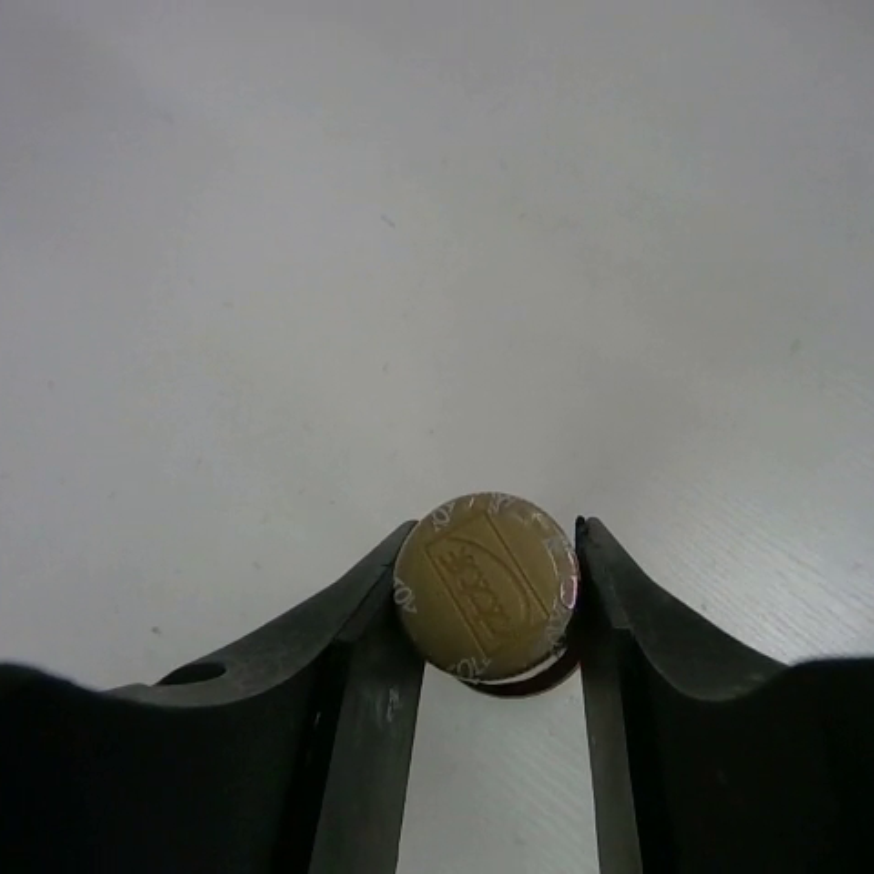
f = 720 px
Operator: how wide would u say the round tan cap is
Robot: 1.1 in.
